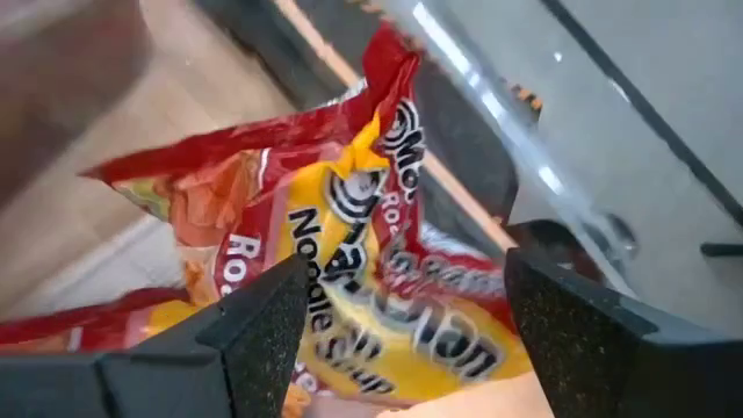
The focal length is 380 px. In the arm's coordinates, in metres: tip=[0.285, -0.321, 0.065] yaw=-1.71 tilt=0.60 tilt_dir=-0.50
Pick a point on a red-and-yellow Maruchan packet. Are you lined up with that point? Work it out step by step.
Red-and-yellow Maruchan packet: at (350, 232)
Where the gripper would land if lowered vertically: (399, 271)
Gap right in the picture ≈ -0.016 m
Gap up in the picture ≈ 0.012 m
Picture right, in the arm's axes = (cos(yaw), sin(yaw)) = (cos(-1.71), sin(-1.71)) = (-0.139, -0.990)
Picture up, in the arm's axes = (-sin(yaw), cos(yaw)) = (0.990, -0.139)
Move = gap right * picture right + gap up * picture up = -0.016 * (-0.139, -0.990) + 0.012 * (0.990, -0.139) = (0.014, 0.014) m
New position = tip + move = (0.285, -0.321) + (0.014, 0.014) = (0.299, -0.307) m
Length of the move = sqrt(0.014^2 + 0.014^2) = 0.01980 m
Lined up (within 0.02 m)? 0.01980 < 0.02, so yes
